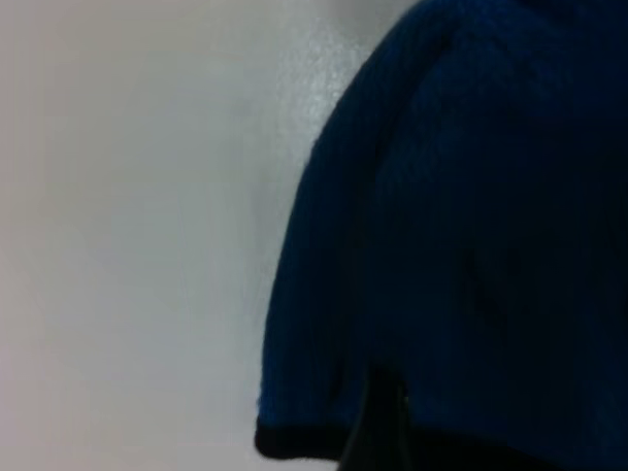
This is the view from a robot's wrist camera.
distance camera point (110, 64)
The depth is 0.159m.
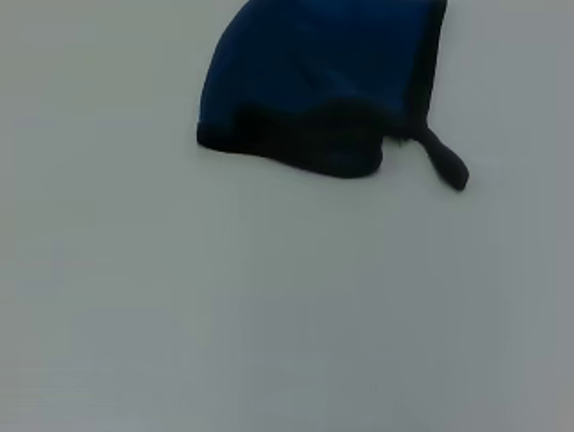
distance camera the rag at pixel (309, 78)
The depth is 0.606m.
